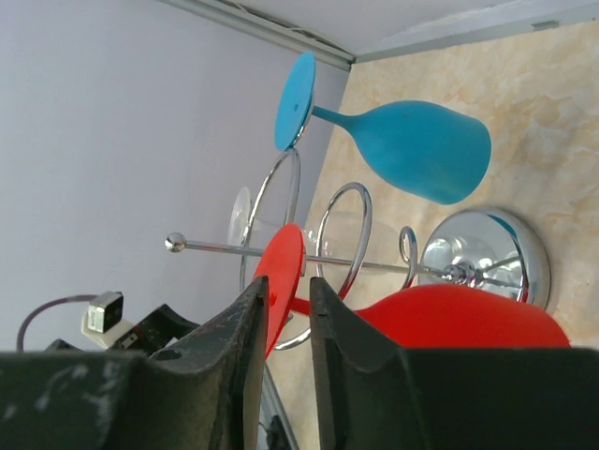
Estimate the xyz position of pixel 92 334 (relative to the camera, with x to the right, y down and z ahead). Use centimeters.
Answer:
(-26.6, 13.6, 46.6)

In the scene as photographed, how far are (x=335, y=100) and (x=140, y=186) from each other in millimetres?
452

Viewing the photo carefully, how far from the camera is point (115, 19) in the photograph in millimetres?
637

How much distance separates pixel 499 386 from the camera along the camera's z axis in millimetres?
32

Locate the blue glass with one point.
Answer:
(412,145)

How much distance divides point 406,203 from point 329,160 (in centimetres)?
27.7

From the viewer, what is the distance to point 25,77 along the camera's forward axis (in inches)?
24.53

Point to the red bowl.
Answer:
[459,317]

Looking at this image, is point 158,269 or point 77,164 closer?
point 77,164

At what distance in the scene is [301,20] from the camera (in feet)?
2.181

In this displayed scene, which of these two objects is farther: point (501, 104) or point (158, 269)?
point (158, 269)

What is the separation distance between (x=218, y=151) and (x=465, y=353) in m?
0.775

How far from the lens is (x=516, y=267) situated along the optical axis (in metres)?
0.327

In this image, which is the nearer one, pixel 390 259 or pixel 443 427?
pixel 443 427

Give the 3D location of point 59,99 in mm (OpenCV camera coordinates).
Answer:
(-429, -229, 648)

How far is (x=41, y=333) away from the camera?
767 millimetres

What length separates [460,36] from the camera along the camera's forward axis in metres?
0.466

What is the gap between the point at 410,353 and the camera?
34mm

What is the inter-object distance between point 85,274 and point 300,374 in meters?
0.488
